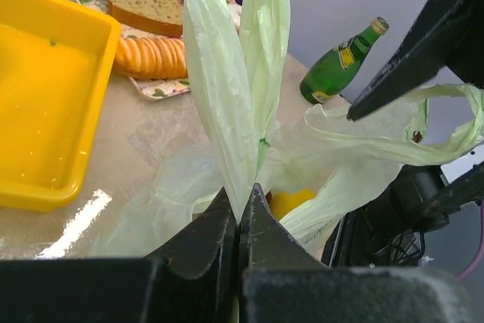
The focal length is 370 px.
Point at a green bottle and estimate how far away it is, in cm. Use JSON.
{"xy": [334, 70], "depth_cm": 62.1}
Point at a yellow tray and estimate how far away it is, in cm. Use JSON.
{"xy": [27, 120], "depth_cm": 38.4}
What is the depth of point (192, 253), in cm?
7.8
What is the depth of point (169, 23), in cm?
54.6
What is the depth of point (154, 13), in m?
0.541
